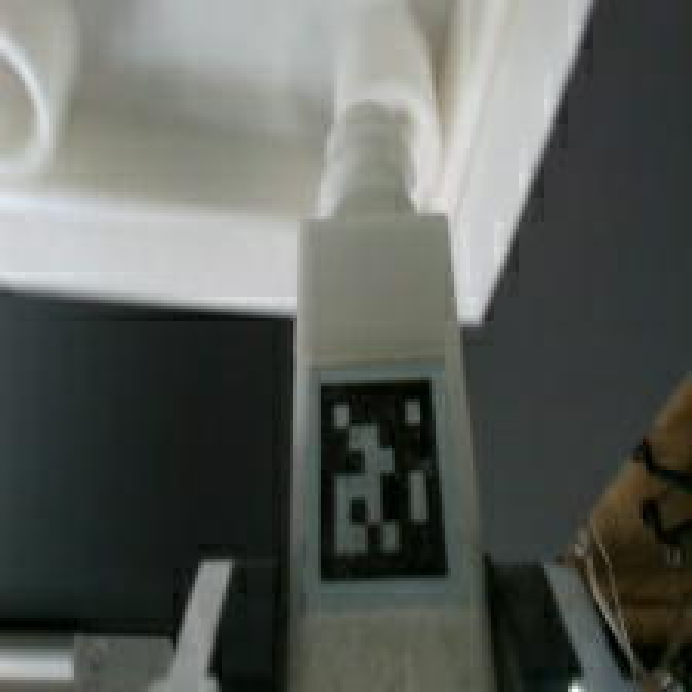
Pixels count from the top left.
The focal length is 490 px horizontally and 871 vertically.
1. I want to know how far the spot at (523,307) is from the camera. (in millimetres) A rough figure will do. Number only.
230
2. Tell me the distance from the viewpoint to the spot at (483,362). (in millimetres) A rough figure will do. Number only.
248
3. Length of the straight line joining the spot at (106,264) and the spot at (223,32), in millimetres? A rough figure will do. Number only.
59
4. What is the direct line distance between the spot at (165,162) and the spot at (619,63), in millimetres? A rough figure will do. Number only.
157
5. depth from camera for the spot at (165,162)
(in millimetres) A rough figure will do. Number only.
161
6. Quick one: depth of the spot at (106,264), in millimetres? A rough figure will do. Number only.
164
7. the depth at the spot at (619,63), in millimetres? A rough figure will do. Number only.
172
